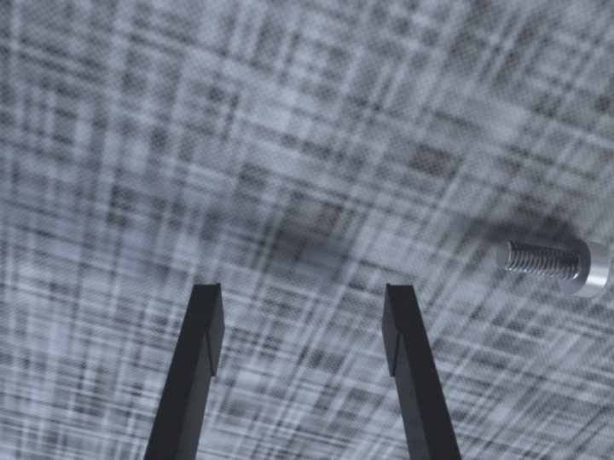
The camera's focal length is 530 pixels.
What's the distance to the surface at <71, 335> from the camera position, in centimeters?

17.0

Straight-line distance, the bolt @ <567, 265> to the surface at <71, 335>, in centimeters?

14.9

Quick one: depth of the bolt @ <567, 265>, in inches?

5.5

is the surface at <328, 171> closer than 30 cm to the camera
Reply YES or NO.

YES

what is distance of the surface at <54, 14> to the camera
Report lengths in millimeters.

117

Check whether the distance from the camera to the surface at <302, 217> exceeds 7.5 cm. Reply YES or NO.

YES

